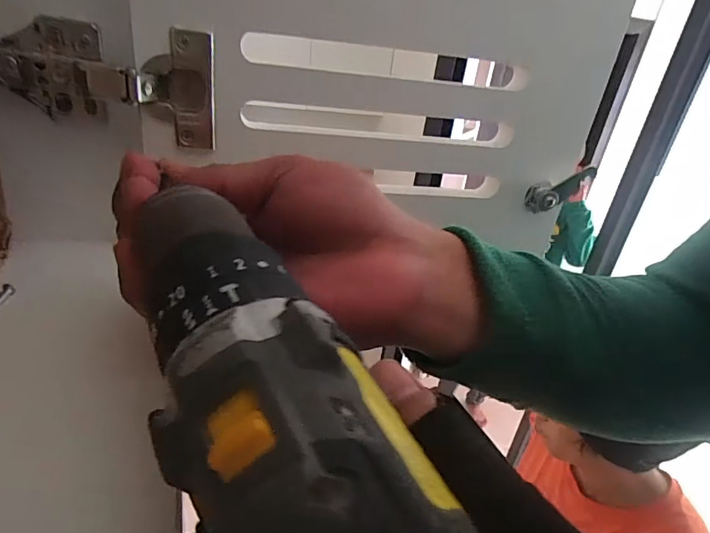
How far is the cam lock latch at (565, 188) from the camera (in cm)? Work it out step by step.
Edge pixels: (524, 205), (596, 174)
Actual span ≈ 5.6 cm
Span in pixels = √((596 − 524)² + (205 − 174)²) = 78 px
Focal length ≈ 450 px
Depth = focal length × actual span / span in pixels = 450 × 5.6 / 78 = 32.3 cm
